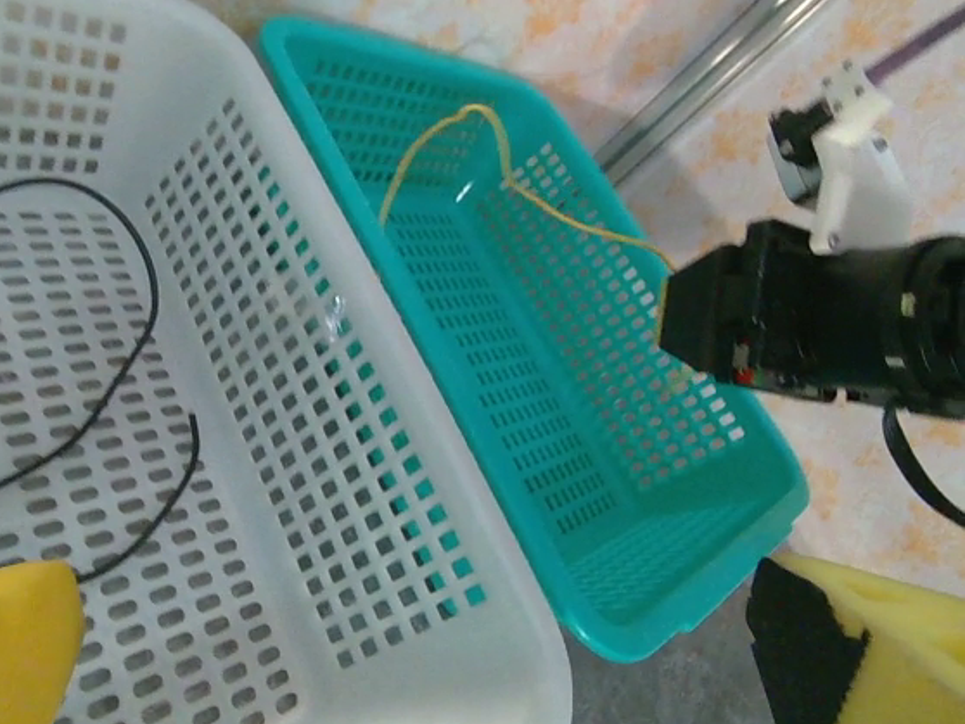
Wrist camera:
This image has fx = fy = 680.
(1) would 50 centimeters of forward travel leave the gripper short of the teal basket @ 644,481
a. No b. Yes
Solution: a
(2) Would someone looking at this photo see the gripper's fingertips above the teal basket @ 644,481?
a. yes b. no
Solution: b
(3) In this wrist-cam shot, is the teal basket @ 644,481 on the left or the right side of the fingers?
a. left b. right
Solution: b
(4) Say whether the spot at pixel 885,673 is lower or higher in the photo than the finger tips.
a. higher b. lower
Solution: b
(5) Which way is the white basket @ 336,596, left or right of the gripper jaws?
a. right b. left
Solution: b
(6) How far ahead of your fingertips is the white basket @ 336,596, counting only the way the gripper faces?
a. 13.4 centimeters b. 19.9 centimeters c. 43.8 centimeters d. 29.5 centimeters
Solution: a
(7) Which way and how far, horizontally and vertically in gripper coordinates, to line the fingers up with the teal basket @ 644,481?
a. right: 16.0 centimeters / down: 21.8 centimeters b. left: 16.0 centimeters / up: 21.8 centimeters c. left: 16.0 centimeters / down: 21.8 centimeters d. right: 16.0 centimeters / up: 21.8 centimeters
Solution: a
